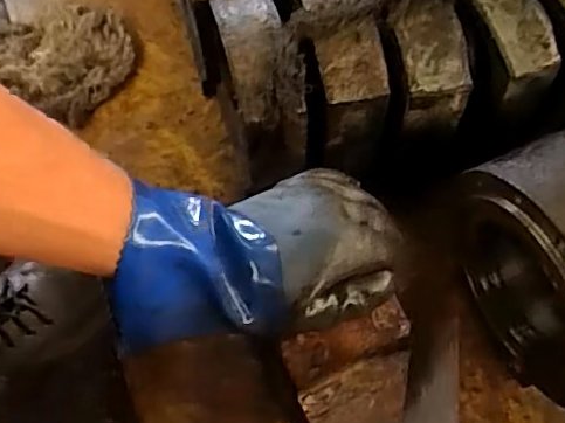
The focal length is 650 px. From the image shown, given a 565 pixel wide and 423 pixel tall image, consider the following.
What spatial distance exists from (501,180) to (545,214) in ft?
0.166

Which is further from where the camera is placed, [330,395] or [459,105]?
[459,105]

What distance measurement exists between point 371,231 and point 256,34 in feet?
0.871

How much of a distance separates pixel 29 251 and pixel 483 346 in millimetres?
462

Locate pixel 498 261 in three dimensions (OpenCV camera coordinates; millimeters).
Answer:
(193, 44, 583)

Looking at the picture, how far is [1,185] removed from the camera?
302 millimetres

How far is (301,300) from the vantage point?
403mm

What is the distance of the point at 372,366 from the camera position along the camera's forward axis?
1.492ft

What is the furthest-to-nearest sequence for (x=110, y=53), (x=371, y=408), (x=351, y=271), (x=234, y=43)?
1. (x=110, y=53)
2. (x=234, y=43)
3. (x=371, y=408)
4. (x=351, y=271)

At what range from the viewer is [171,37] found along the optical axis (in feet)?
2.840

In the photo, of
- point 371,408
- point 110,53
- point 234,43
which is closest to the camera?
point 371,408

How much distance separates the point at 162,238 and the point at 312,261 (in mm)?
93

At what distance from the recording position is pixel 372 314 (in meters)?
0.433

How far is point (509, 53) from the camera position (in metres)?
0.599

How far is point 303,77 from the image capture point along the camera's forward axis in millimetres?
587

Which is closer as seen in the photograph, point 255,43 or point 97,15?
point 255,43

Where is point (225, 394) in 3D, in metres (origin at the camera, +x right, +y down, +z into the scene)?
(-0.056, 0.179, 0.642)

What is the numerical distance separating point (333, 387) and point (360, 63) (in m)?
0.294

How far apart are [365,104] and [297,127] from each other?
0.218ft

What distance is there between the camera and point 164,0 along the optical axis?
0.877 m

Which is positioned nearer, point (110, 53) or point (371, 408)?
point (371, 408)

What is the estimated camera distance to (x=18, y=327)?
600mm

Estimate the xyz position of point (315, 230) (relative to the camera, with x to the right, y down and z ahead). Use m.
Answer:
(0.020, 0.012, 0.404)
